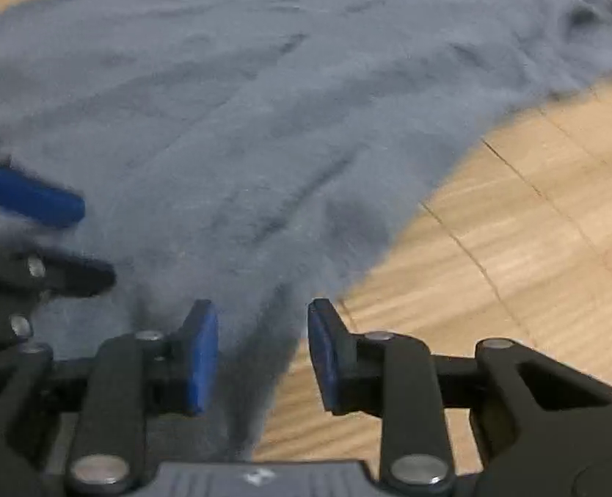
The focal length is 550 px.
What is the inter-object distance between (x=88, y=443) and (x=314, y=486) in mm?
30

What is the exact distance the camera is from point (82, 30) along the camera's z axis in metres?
0.34

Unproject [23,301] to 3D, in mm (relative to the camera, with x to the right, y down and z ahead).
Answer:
(-85, 17, 149)

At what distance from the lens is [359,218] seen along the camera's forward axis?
0.24 metres

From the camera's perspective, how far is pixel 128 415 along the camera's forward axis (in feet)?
0.24

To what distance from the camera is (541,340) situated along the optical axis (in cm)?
21.5

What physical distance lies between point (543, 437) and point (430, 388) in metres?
0.02

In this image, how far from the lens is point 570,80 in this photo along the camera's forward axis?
360 mm

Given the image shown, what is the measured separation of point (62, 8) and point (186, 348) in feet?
1.23

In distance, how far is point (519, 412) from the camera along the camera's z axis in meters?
0.07

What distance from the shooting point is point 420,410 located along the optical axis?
0.256 feet

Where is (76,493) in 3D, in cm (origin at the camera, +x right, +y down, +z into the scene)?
(-2.7, 3.0, 5.6)

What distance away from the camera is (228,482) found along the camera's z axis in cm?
6.1

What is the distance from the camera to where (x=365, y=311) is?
0.709ft

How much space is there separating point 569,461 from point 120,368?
70 mm

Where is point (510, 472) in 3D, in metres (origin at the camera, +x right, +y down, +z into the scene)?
(0.026, 0.028, 0.060)

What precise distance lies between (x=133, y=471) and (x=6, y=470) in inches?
0.62
